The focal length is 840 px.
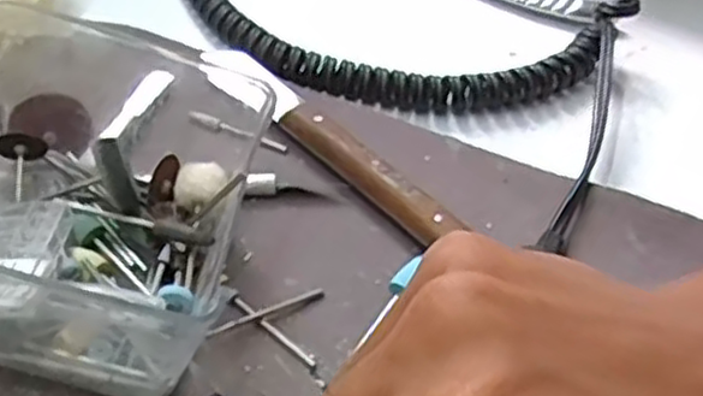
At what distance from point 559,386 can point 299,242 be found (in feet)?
0.49

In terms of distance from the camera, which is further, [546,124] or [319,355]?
[546,124]

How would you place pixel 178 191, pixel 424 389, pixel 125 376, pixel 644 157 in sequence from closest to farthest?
pixel 424 389 → pixel 125 376 → pixel 178 191 → pixel 644 157

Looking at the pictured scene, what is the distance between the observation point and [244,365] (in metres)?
0.27

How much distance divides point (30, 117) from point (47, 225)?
0.193 ft

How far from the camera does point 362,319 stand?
281mm

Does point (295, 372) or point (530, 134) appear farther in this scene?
point (530, 134)

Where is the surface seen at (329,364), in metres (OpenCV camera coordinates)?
(-0.007, 0.053, 0.268)

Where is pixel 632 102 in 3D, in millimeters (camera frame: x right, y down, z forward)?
(122, -41, 374)

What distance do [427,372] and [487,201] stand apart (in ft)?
0.54

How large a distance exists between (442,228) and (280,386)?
0.08m

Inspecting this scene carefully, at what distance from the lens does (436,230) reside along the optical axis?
29.5 centimetres

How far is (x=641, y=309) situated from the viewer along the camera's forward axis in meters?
0.20

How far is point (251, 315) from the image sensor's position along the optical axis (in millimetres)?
273

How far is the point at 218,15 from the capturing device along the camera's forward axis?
37.5cm

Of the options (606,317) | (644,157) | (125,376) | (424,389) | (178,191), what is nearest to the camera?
(424,389)

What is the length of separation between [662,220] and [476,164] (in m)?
0.07

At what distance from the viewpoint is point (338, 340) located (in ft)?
0.90

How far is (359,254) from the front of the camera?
0.984 ft

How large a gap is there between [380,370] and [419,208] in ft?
0.42

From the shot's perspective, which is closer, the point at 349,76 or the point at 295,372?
the point at 295,372

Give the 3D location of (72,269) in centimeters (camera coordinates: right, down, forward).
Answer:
(-8.6, 2.2, 25.6)

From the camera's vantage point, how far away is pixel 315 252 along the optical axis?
0.30m
